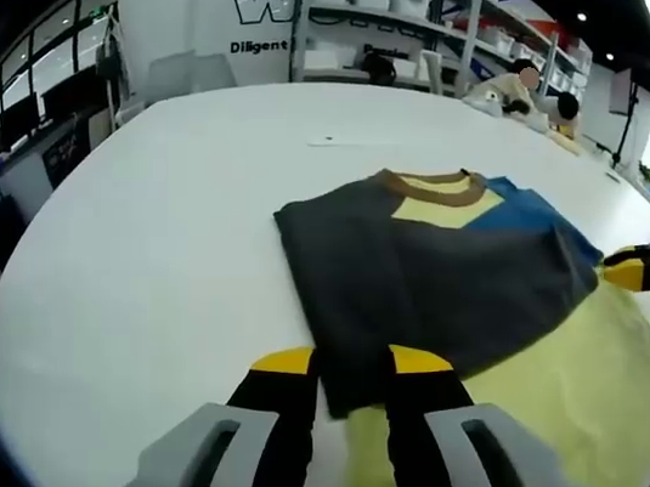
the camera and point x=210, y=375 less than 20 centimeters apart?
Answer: yes
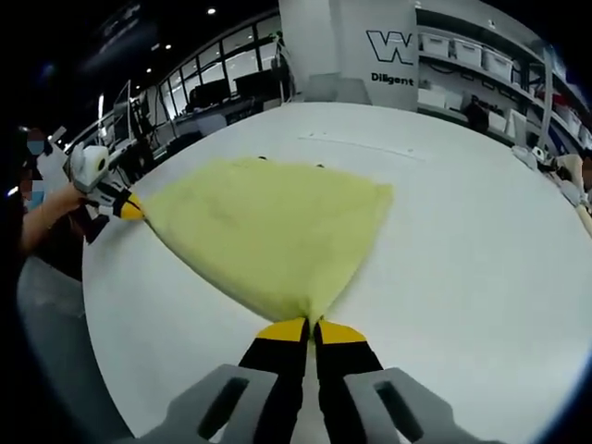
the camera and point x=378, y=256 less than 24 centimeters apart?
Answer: yes
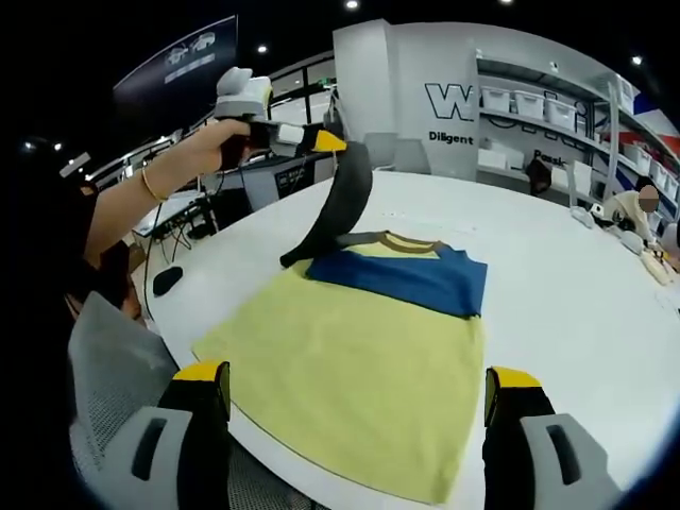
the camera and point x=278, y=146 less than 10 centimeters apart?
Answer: no
